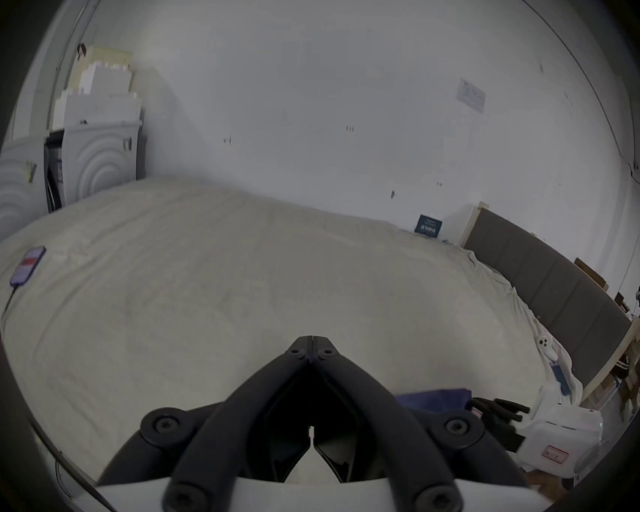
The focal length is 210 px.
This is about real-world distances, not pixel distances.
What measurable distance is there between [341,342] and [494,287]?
2.620 feet

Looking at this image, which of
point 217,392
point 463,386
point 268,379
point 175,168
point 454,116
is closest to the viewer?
point 268,379

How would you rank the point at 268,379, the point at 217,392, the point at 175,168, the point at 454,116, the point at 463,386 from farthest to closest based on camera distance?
the point at 175,168 → the point at 454,116 → the point at 463,386 → the point at 217,392 → the point at 268,379

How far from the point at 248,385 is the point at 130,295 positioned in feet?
1.316

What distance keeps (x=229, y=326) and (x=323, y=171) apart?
37.72 inches

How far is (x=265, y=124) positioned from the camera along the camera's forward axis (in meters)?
0.951

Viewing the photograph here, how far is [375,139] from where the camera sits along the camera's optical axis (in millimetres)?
991

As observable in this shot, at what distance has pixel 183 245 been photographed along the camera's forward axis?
473 millimetres

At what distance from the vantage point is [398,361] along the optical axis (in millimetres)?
359

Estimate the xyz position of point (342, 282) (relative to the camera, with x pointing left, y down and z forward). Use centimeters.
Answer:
(-5.8, 6.9, 53.8)

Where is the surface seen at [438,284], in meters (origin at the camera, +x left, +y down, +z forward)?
(-0.405, 0.101, 0.650)

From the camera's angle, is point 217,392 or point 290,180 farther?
point 290,180

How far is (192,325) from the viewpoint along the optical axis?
304 millimetres

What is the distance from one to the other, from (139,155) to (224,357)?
1471 mm

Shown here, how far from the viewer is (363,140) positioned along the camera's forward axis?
997 mm

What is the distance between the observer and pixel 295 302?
429mm

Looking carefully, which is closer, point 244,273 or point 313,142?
point 244,273

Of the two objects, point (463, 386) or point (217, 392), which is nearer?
point (217, 392)

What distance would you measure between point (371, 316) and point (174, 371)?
0.392 metres

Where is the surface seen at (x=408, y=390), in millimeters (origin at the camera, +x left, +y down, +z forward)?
(-156, 237, 303)

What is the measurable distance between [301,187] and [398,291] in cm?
79.5

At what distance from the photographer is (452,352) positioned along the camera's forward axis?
0.399 m

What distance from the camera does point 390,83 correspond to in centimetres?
83.6
